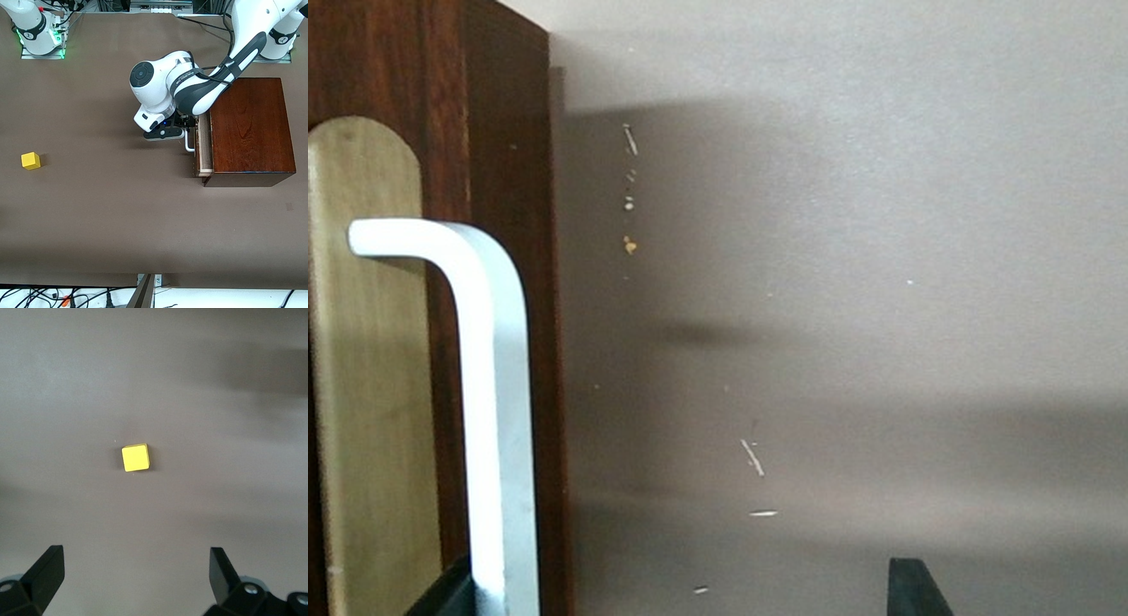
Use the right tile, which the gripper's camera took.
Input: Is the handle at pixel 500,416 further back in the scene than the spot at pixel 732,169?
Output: No.
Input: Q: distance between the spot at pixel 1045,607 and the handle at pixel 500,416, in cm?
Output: 21.8 centimetres.
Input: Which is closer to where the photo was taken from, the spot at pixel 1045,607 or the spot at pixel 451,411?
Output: The spot at pixel 451,411.
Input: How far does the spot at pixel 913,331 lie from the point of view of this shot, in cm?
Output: 25.0 centimetres.
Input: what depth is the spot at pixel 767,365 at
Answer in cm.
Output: 26.9 centimetres.
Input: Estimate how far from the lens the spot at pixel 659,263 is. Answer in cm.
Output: 28.1 centimetres.
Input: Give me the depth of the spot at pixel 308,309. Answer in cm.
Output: 14.1 centimetres.
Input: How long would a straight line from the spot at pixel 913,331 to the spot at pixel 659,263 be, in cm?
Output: 10.8 centimetres.
